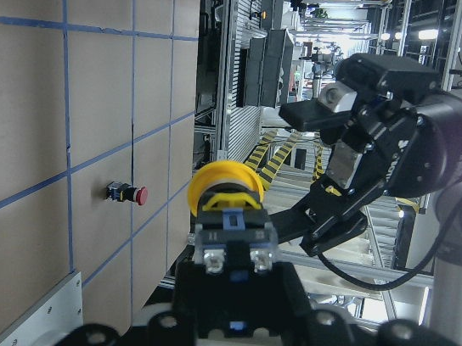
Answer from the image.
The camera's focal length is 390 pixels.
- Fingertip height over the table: 0.367 m.
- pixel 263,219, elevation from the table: 0.377 m.
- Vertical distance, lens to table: 0.390 m.
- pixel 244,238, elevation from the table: 0.372 m.
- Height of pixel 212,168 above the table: 0.346 m.
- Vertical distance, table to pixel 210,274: 0.363 m.
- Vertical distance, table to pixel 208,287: 0.363 m.
